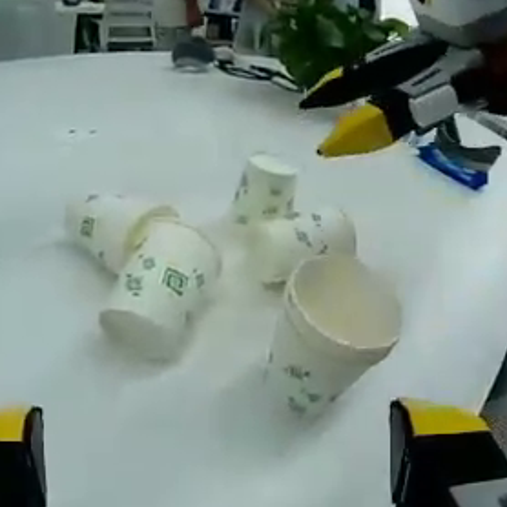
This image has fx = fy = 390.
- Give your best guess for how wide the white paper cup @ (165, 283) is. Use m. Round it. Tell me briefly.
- Side to side, the width of the white paper cup @ (165, 283) is about 0.06 m.
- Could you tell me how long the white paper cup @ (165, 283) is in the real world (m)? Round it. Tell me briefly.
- The estimated length of the white paper cup @ (165, 283) is 0.10 m.
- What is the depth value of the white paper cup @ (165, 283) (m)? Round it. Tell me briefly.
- Relative to the camera, the white paper cup @ (165, 283) sits at a depth of 0.25 m.
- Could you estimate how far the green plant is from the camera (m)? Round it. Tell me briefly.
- From where the picture was taken, the green plant is about 0.72 m away.
